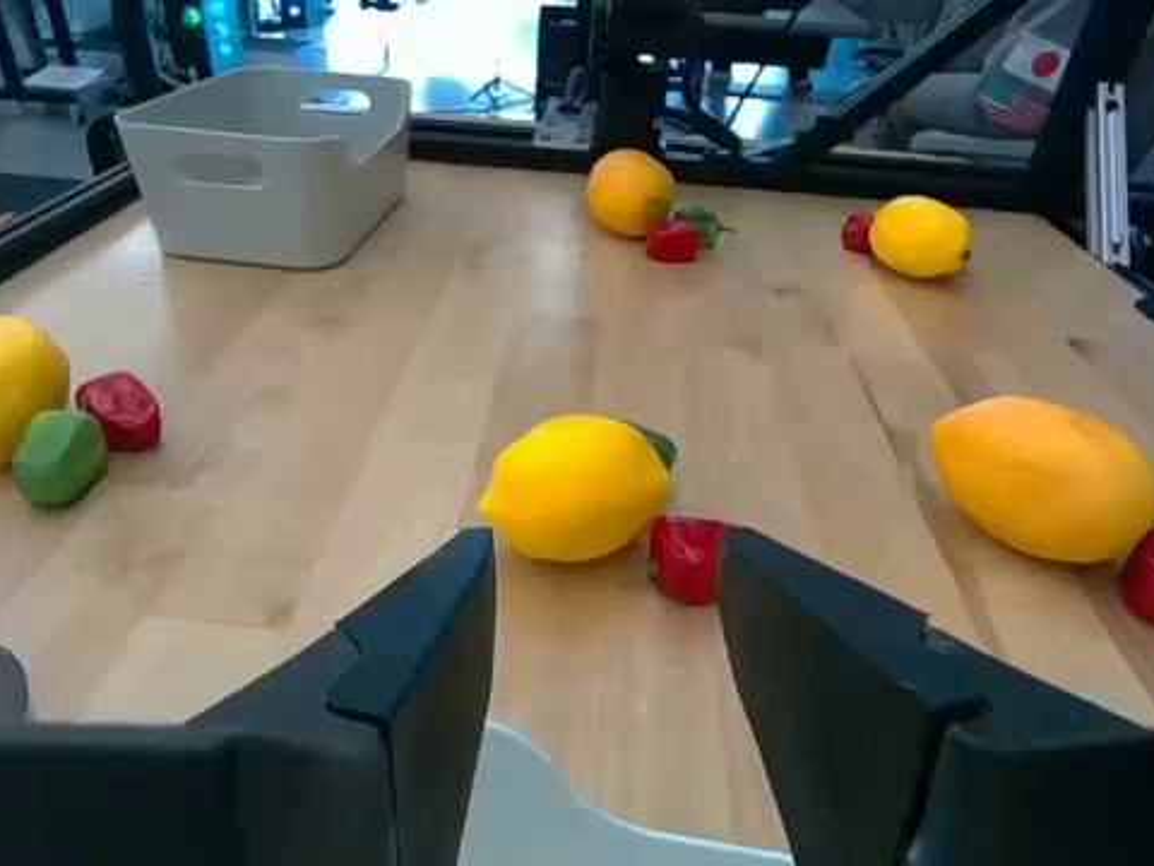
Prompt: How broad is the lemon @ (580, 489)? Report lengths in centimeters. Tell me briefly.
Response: Something like 6.4 cm.

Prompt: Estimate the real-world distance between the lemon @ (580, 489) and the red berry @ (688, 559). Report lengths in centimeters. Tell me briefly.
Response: Looks like 4.4 cm.

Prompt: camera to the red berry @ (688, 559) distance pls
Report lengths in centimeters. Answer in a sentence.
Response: It's roughly 26.5 cm from the lens.

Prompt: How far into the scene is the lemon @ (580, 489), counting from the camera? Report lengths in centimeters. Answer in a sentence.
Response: It's about 26.1 cm away.

